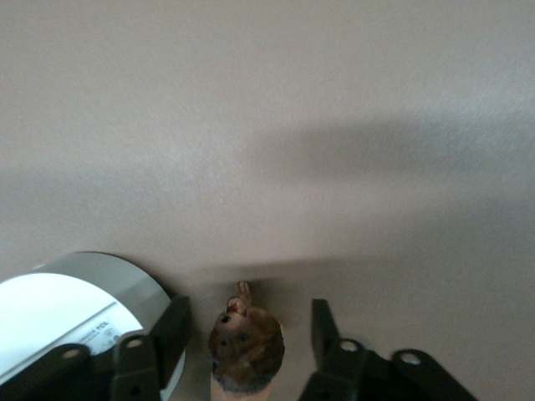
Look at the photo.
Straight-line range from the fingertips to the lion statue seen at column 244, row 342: 3.2 cm.
